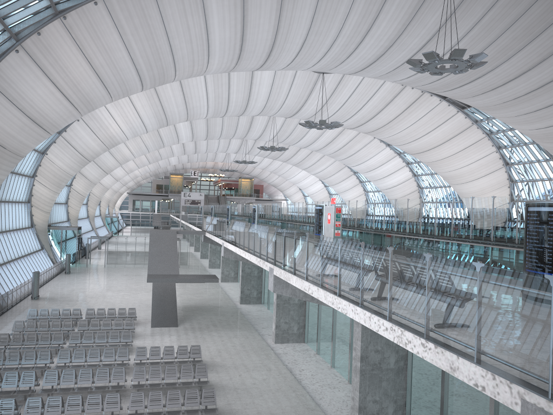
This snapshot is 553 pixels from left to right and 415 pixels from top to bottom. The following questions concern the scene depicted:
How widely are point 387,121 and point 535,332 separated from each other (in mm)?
48316

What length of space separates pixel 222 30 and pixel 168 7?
11.6 feet

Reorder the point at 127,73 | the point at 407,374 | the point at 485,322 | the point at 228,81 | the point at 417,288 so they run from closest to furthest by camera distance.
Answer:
1. the point at 485,322
2. the point at 417,288
3. the point at 407,374
4. the point at 127,73
5. the point at 228,81

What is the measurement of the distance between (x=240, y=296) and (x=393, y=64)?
19333mm

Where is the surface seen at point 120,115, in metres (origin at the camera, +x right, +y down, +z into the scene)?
(-13.83, -8.17, 42.50)

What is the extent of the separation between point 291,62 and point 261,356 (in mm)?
19946

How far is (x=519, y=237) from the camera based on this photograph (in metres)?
12.9

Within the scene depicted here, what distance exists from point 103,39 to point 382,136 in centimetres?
3721

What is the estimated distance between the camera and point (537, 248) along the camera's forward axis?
8.68 meters

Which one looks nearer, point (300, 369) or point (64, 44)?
point (300, 369)

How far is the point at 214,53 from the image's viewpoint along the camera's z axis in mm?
28707

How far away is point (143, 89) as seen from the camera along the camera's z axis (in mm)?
30913

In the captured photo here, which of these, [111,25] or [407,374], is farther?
[111,25]

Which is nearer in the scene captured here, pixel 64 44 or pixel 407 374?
pixel 407 374

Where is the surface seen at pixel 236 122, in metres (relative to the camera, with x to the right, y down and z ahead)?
(-5.30, -11.21, 63.11)

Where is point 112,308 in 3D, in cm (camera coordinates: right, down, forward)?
(-893, 552, 2609)

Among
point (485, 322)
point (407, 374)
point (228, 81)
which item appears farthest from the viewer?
point (228, 81)

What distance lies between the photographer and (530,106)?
35521 millimetres

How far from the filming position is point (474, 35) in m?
29.5

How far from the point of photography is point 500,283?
4.70 metres

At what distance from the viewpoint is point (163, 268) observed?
26.2 metres

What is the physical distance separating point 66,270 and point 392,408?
37.1m

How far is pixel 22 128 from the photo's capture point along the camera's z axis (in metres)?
26.1
